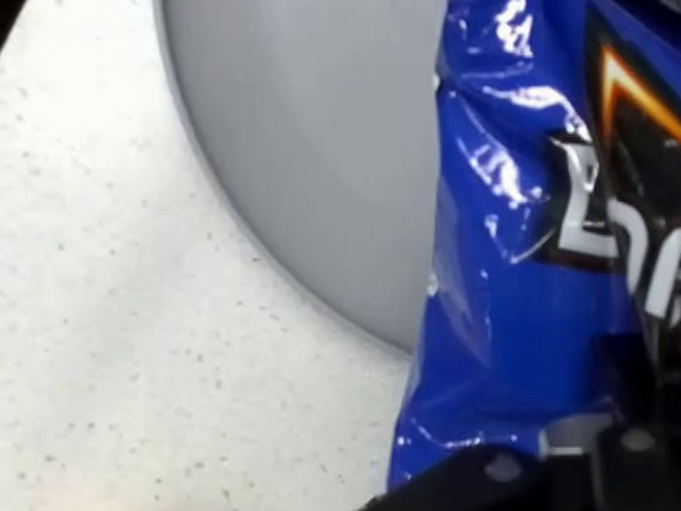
[request] In this image, which is closer: point (x=636, y=472) or point (x=223, y=62)?
[reply] point (x=636, y=472)
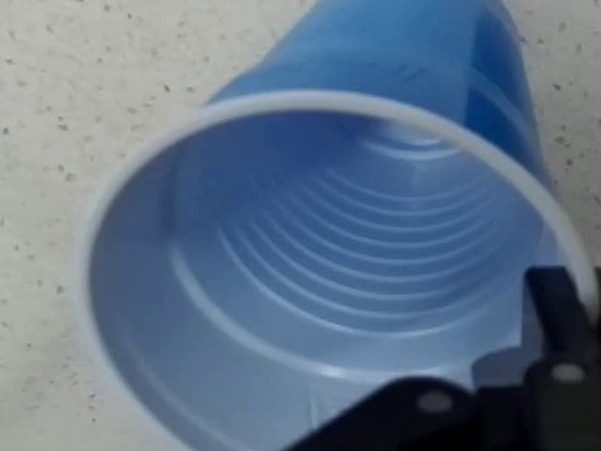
[request] In this image, which is closer: point (x=589, y=425) or point (x=209, y=418)?
[reply] point (x=589, y=425)
